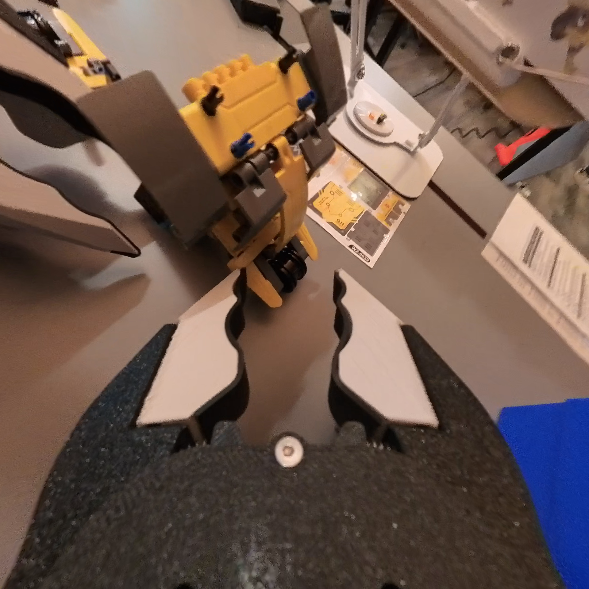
Camera-to-surface at (114, 84) range? Answer: Approximately 68 millimeters.
The yellow toy model seen at (252, 133) is how far from the camera? Answer: It's 101 millimeters away.
Now find how far the black spring seen at (288, 267) is from the surface at (468, 367). Answer: Approximately 206 millimeters.
Work out which of the black spring seen at (288, 267) and the surface at (414, 164) is closer to the camera. Answer: The closer one is the black spring seen at (288, 267).
